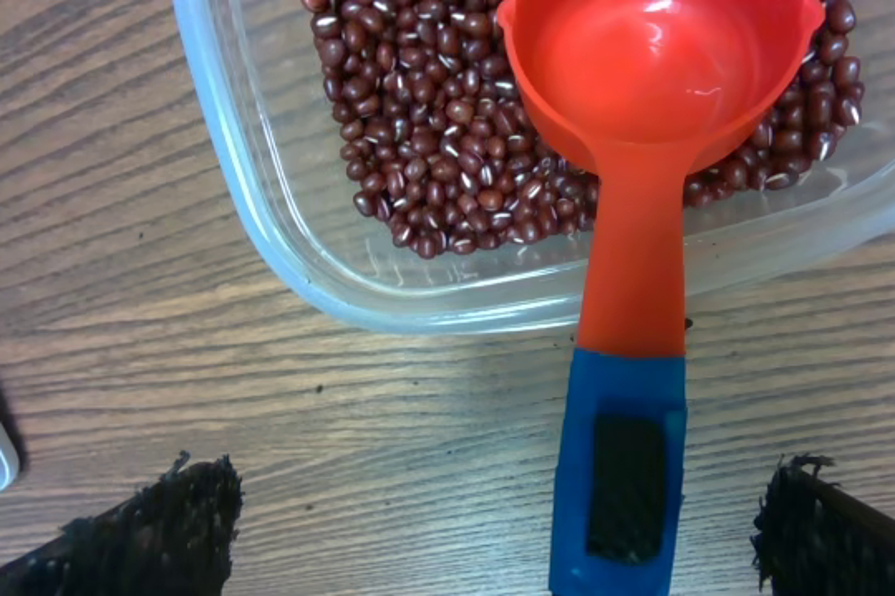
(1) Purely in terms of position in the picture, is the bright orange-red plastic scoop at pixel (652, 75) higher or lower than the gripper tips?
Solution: Higher
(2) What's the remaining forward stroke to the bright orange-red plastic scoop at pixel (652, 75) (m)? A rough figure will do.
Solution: 0.07 m
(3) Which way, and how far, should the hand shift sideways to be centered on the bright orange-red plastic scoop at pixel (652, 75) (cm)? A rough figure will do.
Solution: Right 4 cm
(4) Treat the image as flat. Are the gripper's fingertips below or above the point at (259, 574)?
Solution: Above
